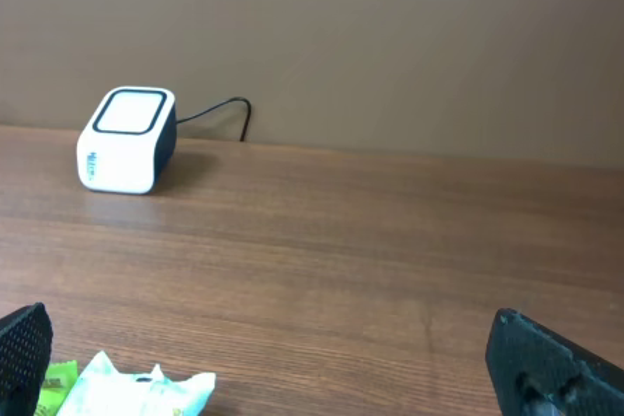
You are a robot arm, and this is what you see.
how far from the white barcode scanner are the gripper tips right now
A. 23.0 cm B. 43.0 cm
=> B
